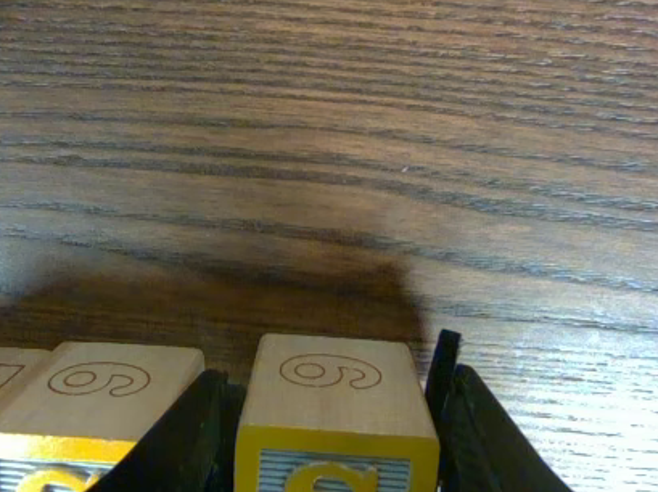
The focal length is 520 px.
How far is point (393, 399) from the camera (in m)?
0.081
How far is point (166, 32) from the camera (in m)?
0.094
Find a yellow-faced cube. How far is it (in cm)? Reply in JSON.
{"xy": [337, 441], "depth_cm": 7.3}
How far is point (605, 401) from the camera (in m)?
0.106
